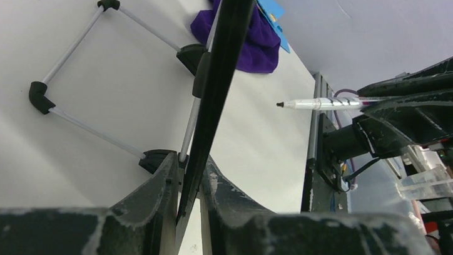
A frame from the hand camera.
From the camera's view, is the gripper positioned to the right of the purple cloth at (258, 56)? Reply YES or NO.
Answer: NO.
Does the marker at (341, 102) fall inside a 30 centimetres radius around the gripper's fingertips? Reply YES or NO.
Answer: YES.
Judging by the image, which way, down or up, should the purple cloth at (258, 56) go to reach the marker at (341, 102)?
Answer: Down.
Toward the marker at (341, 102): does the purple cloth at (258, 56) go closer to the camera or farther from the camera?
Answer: Closer.
